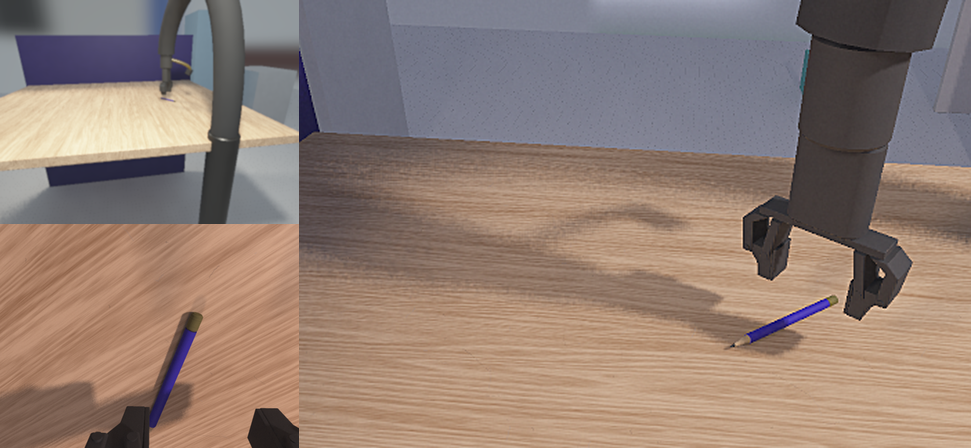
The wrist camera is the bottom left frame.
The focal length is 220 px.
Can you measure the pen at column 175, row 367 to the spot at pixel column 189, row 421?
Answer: Straight line: 2.2in.
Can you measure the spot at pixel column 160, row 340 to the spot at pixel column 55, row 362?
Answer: Straight line: 2.9in.
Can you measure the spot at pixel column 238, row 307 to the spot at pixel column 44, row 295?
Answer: Straight line: 4.6in.
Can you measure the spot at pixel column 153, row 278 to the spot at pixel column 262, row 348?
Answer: Straight line: 3.3in.
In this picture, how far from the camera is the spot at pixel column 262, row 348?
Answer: I'd say 5.8in.
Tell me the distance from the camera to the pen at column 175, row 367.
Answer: Roughly 5.7in.
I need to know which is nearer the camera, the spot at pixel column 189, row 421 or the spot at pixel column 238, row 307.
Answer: That would be the spot at pixel column 238, row 307.
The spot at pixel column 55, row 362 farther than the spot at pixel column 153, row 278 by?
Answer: Something like 1.0in.
